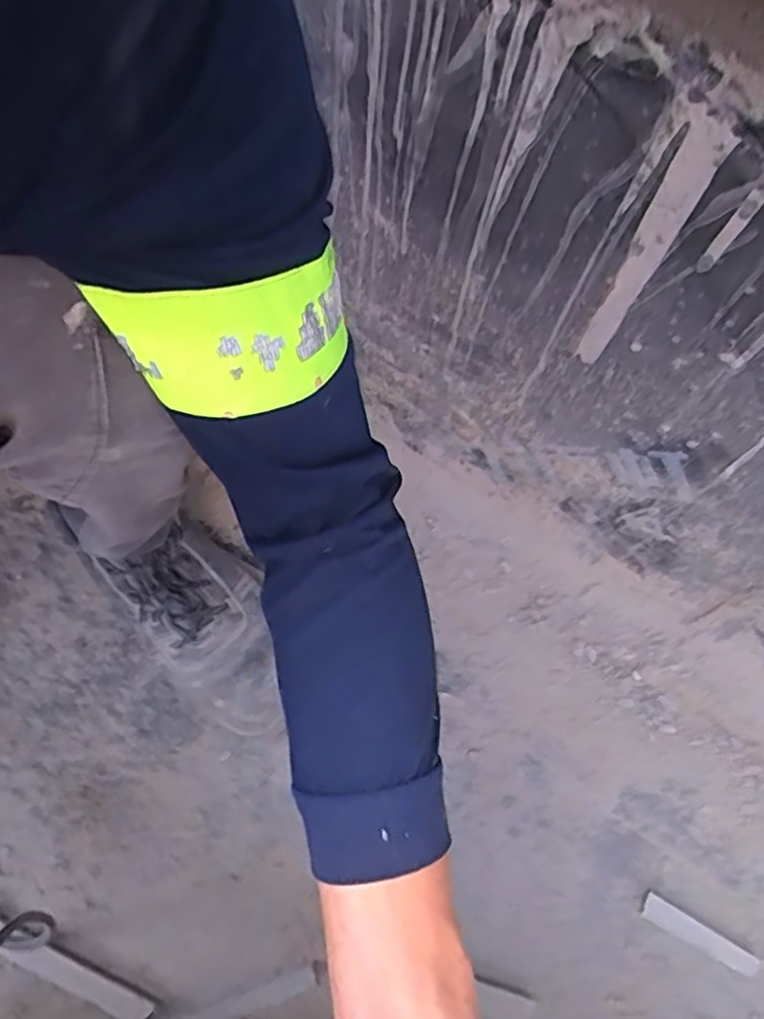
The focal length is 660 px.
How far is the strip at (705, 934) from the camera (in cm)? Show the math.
Edge pixels: (643, 901), (759, 970)
Physical size ≈ 11.8 cm
Apparent size = √((759 - 643)² + (970 - 901)²) = 135 px
Depth = focal length · physical size / apparent size = 660 · 11.8 / 135 = 57.7 cm
